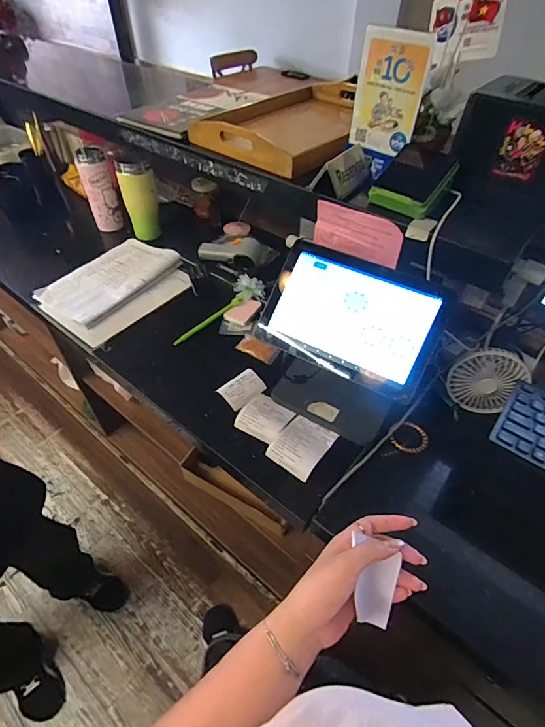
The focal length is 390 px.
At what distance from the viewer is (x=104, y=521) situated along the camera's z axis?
4.640 ft

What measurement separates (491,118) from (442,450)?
0.477m

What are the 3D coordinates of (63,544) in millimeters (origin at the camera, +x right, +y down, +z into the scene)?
(-575, 498, 1070)

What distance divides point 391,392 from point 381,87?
0.433m

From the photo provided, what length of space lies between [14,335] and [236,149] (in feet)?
5.448

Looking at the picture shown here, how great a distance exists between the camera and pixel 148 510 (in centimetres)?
141.9

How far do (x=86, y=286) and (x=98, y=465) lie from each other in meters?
0.901

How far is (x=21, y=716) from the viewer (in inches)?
41.40

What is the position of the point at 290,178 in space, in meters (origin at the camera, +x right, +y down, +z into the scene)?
(0.029, -0.295, 0.623)

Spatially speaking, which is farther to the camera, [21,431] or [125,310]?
[21,431]

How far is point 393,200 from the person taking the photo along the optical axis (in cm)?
54.3

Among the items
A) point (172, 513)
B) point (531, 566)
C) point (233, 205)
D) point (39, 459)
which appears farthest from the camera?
point (39, 459)

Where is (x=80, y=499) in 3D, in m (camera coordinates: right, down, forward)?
(-0.724, 0.512, 1.471)

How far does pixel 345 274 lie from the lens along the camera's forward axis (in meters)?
0.569

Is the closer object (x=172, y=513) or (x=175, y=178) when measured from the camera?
(x=175, y=178)

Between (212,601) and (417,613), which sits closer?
(417,613)

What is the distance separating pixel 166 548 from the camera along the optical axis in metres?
1.351

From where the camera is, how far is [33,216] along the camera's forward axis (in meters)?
1.185

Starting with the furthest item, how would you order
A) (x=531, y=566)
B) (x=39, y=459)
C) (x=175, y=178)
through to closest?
(x=39, y=459) > (x=175, y=178) > (x=531, y=566)

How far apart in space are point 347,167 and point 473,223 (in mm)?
226

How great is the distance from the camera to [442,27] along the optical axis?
560 millimetres

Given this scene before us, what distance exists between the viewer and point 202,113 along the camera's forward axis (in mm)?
803

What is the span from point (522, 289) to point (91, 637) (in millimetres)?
1453
